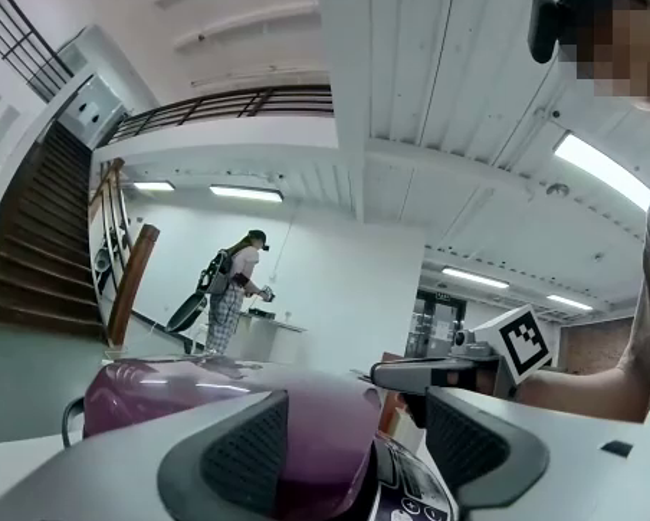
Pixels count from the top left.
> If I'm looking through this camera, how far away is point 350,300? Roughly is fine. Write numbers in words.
Nine feet
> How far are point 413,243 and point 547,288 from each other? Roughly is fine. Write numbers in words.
Ten feet
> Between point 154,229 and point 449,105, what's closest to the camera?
Point 449,105
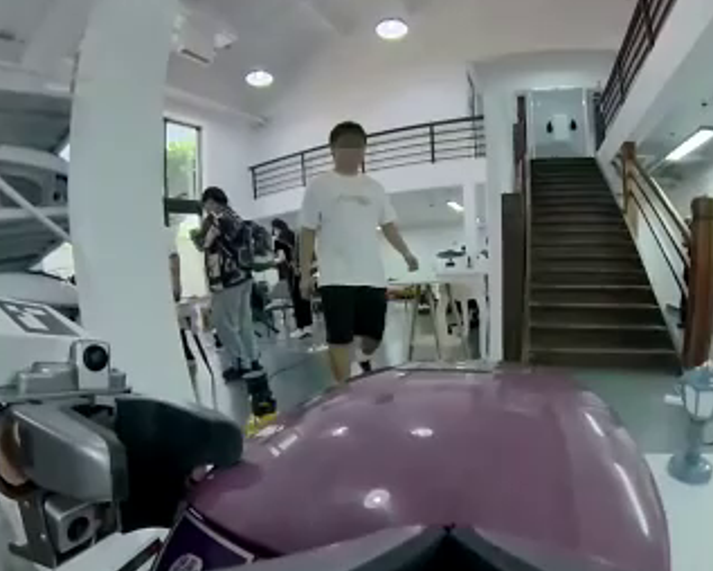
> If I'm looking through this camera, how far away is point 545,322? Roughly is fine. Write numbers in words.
Eight feet
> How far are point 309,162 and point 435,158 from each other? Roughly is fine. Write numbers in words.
Ten feet
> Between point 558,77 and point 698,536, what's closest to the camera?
Point 698,536
